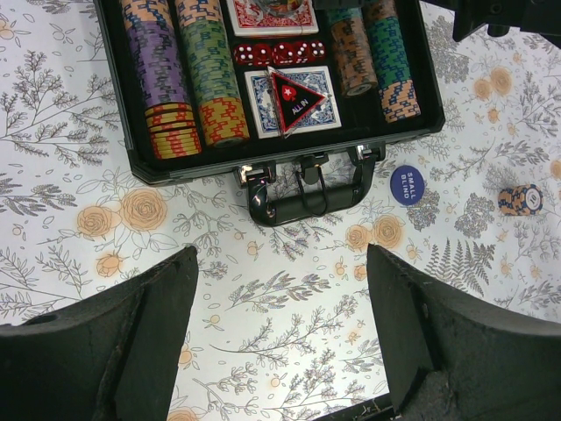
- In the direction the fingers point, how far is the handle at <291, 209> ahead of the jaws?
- 5 inches
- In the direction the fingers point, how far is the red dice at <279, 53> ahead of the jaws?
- 10 inches
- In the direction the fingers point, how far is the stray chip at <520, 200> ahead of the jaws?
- 8 inches
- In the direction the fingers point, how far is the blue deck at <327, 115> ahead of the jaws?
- 9 inches
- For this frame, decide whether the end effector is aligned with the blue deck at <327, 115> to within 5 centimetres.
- no
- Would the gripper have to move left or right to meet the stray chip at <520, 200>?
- right
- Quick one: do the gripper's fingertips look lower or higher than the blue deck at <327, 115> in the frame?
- lower
